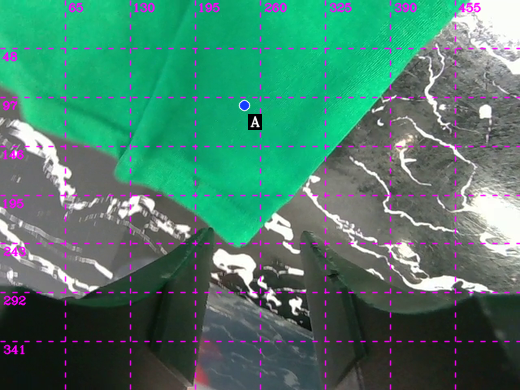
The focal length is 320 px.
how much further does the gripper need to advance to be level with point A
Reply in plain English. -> To be level with point A, the gripper must still advance 5.3 cm.
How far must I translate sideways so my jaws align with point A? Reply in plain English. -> The arm's lateral step to align the jaws with point A is 0.7 cm left.
